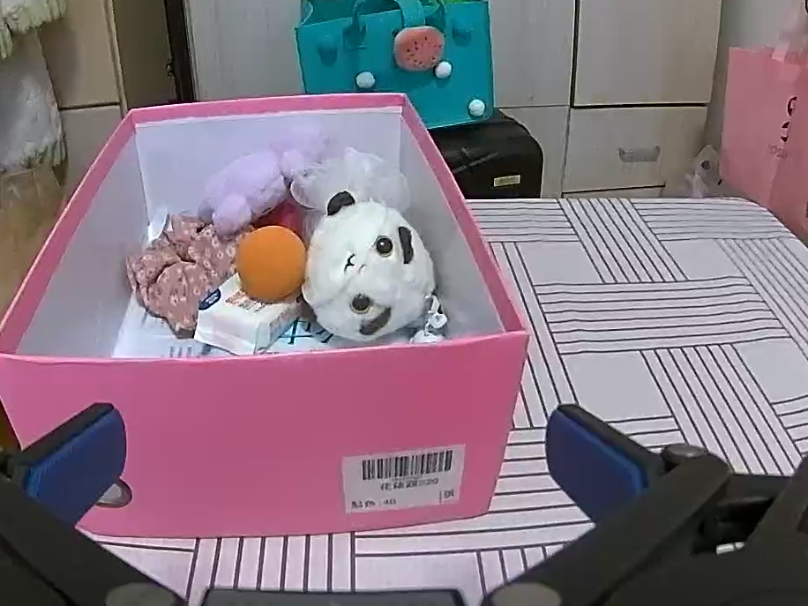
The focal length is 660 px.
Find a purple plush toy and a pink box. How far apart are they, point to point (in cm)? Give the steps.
Purple plush toy: at (257, 180), depth ≈ 42.0 cm
Pink box: at (236, 446), depth ≈ 24.6 cm
Offset in the image plane ≈ 12.3 cm
Depth offset = 42.0 - 24.6 = 17.4 cm
Total distance = √(offset in the image plane² + depth offset²) = √(12.3² + 17.4²) = 21.3 cm
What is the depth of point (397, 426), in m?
0.245
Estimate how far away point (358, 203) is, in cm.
36.9
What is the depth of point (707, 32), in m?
1.141
